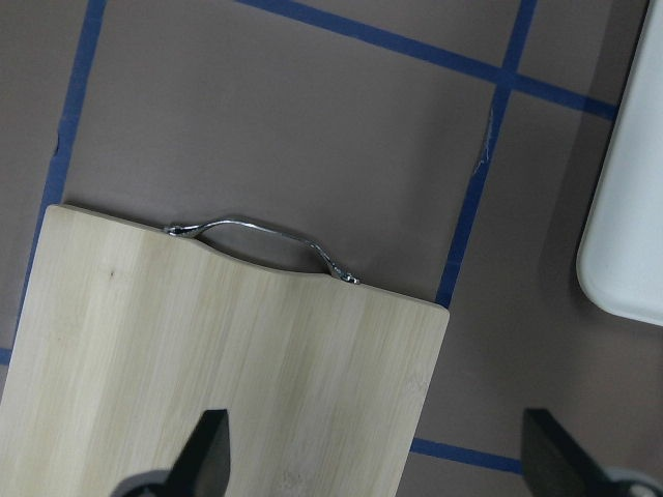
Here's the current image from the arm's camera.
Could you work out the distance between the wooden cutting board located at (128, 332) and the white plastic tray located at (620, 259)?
12.1 inches
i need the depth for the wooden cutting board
10.8 inches
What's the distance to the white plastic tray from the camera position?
12.1 inches
